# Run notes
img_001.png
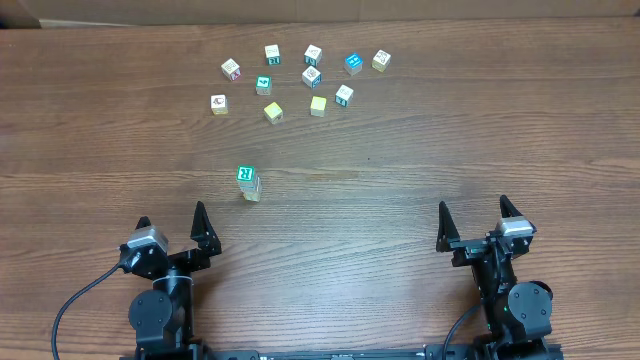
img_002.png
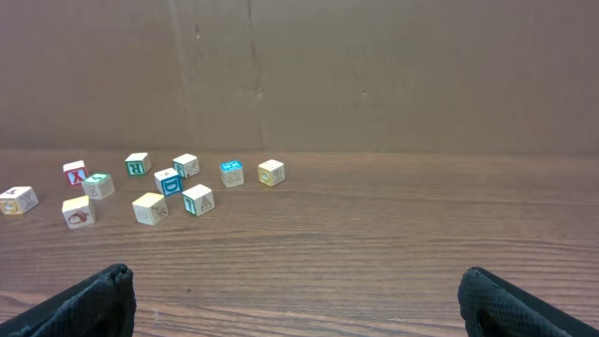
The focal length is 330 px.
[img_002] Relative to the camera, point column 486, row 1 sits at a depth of 485 mm.
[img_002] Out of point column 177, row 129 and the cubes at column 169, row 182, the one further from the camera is point column 177, row 129.
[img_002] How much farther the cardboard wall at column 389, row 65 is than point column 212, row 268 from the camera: 179 mm.
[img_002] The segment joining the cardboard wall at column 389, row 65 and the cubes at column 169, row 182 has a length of 405 mm.
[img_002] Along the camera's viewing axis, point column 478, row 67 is 530 mm out.
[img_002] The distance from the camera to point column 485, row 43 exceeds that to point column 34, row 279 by 147 mm.
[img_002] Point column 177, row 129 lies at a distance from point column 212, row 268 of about 387 mm.
